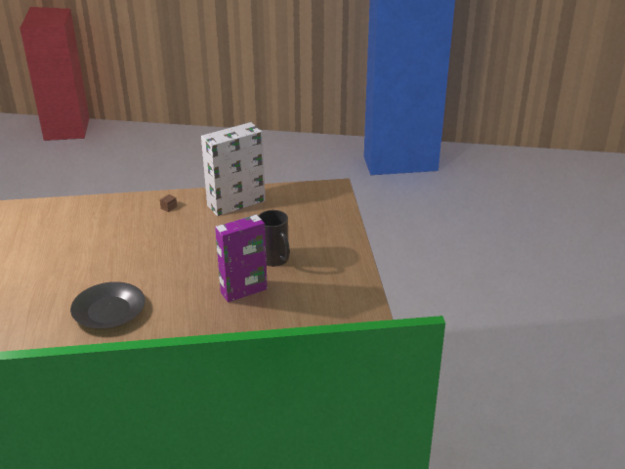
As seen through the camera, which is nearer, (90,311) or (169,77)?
(90,311)

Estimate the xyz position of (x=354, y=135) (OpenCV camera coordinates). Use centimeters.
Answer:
(22.6, -54.0, 445.0)

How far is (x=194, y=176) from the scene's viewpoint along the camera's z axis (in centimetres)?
409.6

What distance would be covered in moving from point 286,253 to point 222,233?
0.210 m

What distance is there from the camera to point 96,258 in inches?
78.12

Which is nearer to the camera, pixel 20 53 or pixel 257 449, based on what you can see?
pixel 257 449

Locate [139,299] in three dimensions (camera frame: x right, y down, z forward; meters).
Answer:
(-0.388, 0.146, 1.830)

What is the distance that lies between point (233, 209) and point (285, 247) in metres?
0.312

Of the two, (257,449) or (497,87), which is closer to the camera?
(257,449)

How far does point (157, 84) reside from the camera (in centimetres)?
444.8

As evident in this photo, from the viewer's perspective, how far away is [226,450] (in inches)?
58.89

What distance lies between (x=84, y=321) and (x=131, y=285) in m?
0.145

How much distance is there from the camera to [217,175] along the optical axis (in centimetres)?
207.1

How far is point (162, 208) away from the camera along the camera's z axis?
2.161 metres

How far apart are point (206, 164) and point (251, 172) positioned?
119 millimetres

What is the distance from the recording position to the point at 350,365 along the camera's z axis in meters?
1.413

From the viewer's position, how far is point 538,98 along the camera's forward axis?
4.179 metres

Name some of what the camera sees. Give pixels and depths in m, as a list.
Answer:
- plate (107, 305): 1.830 m
- mug (275, 236): 1.907 m
